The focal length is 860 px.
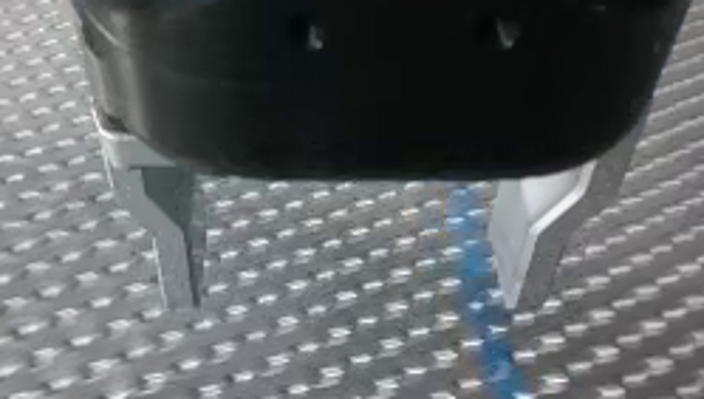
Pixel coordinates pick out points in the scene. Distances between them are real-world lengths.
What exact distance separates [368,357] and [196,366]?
6.4cm

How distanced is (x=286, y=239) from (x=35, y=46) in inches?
7.66

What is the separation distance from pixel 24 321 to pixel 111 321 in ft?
0.10

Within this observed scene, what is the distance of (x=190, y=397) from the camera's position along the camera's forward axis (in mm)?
292

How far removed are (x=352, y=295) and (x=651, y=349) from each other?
11.7cm

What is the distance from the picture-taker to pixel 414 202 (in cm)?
39.3

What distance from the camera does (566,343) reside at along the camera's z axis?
33.7 cm

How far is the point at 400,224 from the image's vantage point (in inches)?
14.93

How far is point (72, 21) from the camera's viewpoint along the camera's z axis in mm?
475

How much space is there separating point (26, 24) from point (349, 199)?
0.716 ft

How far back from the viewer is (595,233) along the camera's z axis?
39.4 cm

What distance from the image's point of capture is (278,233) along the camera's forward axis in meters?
0.36

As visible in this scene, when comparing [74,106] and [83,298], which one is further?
[74,106]

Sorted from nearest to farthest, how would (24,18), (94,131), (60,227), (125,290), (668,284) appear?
(125,290)
(60,227)
(668,284)
(94,131)
(24,18)

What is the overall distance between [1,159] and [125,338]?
4.78 inches

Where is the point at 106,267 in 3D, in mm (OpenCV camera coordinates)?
(-97, 27, 333)

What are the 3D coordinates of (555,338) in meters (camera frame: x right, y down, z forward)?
(0.079, 0.054, 0.340)

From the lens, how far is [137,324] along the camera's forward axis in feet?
1.03

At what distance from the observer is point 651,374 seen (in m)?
0.33

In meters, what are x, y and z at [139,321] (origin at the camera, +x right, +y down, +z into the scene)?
(-0.079, 0.046, 0.315)

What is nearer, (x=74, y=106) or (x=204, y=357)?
(x=204, y=357)

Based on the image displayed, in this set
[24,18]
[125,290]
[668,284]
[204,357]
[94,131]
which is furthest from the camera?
[24,18]

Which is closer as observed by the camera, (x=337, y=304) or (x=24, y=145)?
(x=337, y=304)
